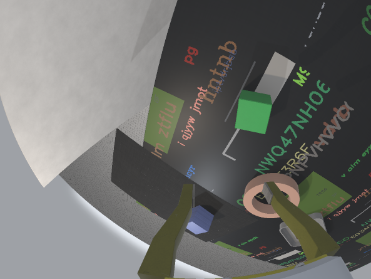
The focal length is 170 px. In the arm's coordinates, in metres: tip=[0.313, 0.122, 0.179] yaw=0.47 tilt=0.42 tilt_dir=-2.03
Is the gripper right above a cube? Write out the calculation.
Cube: at (253, 111)
Where the gripper would land: (245, 122)
Offset right in the picture ≈ 0.008 m
Offset up in the picture ≈ 0.035 m
Picture right, in the arm's axes = (cos(yaw), sin(yaw)) = (cos(0.47), sin(0.47)) = (0.892, 0.453)
Picture up, in the arm's axes = (-sin(yaw), cos(yaw)) = (-0.453, 0.892)
Move = offset right × picture right + offset up × picture up = 0.008 × (0.892, 0.453) + 0.035 × (-0.453, 0.892) = (-0.009, 0.035) m
Target = tip + move = (0.313, 0.122) + (-0.009, 0.035) = (0.304, 0.157) m
Distance to move = √((-0.009)² + 0.035²) = 0.036 m
Lined up (within 0.02 m)? 0.036 ≥ 0.02, so no
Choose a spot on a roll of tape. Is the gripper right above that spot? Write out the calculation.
Roll of tape: at (257, 187)
Where the gripper would land: (245, 122)
Offset right in the picture ≈ 0.044 m
Offset up in the picture ≈ -0.104 m
Picture right, in the arm's axes = (cos(yaw), sin(yaw)) = (cos(0.47), sin(0.47)) = (0.892, 0.453)
Picture up, in the arm's axes = (-sin(yaw), cos(yaw)) = (-0.453, 0.892)
Move = offset right × picture right + offset up × picture up = 0.044 × (0.892, 0.453) + (-0.104) × (-0.453, 0.892) = (0.086, -0.073) m
Target = tip + move = (0.313, 0.122) + (0.086, -0.073) = (0.399, 0.049) m
Distance to move = √(0.086² + (-0.073)²) = 0.113 m
Lined up (within 0.02 m)? 0.113 ≥ 0.02, so no
